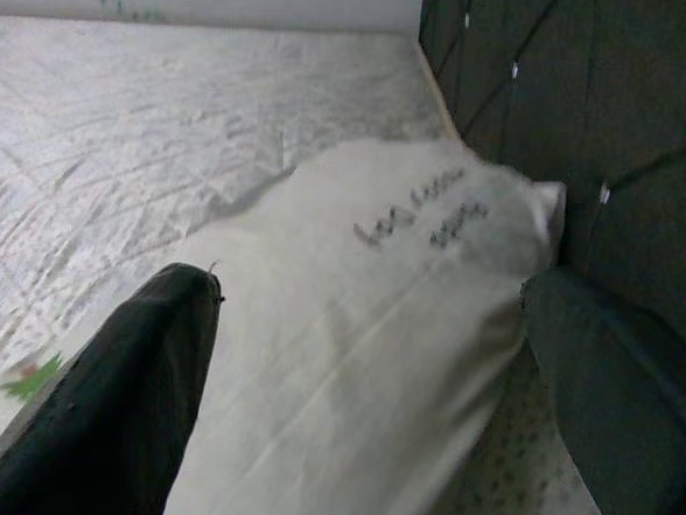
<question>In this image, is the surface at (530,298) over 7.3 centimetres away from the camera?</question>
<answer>yes</answer>
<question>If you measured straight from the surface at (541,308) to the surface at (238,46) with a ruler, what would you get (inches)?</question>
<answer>46.6 inches</answer>
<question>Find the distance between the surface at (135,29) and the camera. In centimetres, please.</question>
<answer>117.3 centimetres</answer>
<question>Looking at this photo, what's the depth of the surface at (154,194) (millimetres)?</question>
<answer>687 millimetres</answer>
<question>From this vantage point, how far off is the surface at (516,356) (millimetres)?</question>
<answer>387 millimetres</answer>
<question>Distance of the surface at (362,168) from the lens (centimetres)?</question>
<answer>48.3 centimetres</answer>
